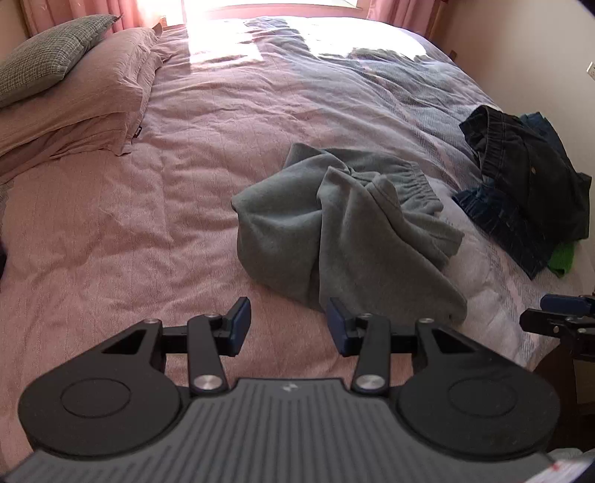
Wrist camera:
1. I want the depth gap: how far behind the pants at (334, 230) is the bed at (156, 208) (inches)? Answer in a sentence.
The distance from the camera to the bed at (156, 208) exceeds that to the pants at (334, 230) by 3.0 in.
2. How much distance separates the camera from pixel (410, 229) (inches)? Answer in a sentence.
The camera's distance to pixel (410, 229) comes out to 14.2 in.
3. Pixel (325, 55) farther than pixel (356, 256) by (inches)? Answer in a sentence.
The depth of pixel (325, 55) minus the depth of pixel (356, 256) comes out to 15.6 in.
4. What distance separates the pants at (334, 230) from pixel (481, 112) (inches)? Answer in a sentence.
The pants at (334, 230) and pixel (481, 112) sit about 21.2 in from each other.
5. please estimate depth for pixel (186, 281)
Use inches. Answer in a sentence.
Along the camera's viewing axis, pixel (186, 281) is 16.1 in out.
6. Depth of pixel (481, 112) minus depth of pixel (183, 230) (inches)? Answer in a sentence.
Pixel (481, 112) is farther from the camera than pixel (183, 230) by 2.7 in.
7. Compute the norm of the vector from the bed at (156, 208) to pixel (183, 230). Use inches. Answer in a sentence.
The distance from the bed at (156, 208) to pixel (183, 230) is 3.1 in.
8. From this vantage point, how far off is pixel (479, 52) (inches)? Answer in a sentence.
The range from the camera to pixel (479, 52) is 50.0 in.
